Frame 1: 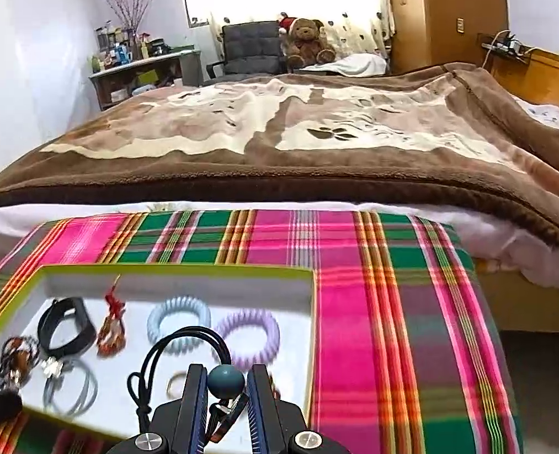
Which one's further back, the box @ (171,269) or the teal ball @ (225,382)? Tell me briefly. the box
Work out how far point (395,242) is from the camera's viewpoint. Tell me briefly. I'd estimate 334 mm.
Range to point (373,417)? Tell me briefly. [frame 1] Around 184 mm.
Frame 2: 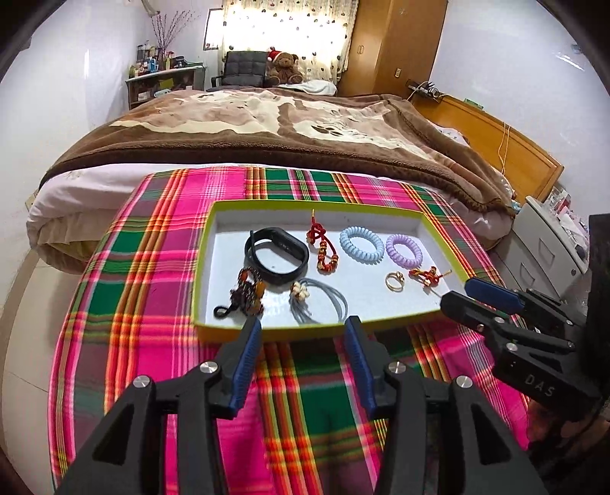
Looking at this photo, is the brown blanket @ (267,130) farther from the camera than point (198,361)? yes
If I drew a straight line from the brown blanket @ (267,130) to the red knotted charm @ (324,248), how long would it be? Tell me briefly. My estimate is 606 mm.
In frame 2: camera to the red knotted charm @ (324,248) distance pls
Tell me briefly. The depth is 233 mm.
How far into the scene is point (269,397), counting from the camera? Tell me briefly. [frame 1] Approximately 91 mm.
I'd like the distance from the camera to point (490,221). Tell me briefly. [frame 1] I'd say 468 mm.
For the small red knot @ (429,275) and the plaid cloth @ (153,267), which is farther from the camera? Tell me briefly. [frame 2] The small red knot is deeper.
